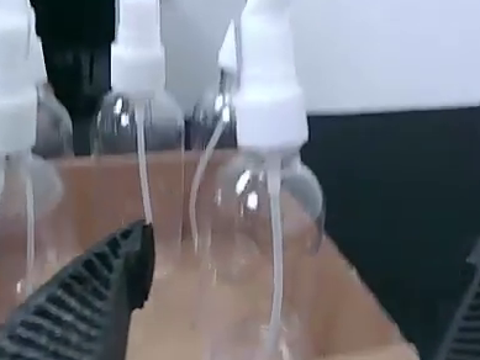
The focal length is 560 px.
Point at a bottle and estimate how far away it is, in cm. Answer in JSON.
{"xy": [138, 126], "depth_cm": 23.1}
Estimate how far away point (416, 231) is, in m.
0.32
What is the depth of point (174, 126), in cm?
23.4
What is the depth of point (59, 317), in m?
0.10
